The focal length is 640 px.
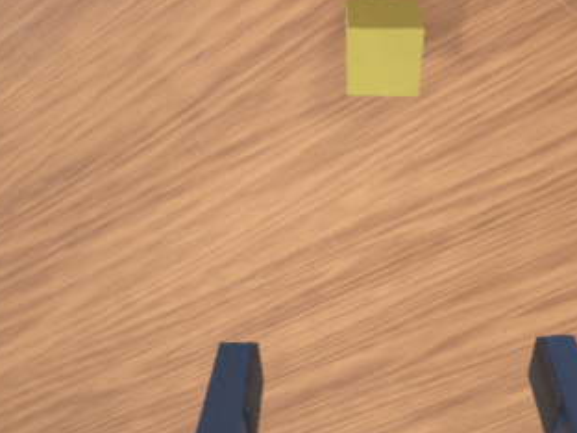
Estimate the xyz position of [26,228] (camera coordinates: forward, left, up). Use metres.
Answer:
(0.345, 0.132, -0.006)

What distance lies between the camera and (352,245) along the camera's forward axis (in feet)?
1.117

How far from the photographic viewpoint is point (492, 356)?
1.301 feet

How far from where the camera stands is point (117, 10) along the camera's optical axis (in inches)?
10.38

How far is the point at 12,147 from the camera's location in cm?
31.2

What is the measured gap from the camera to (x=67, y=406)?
1.477 feet

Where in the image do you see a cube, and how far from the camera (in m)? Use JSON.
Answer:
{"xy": [383, 47], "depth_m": 0.235}

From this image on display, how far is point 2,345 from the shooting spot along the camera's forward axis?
16.13 inches

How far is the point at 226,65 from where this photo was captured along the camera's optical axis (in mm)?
276

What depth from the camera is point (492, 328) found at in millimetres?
379
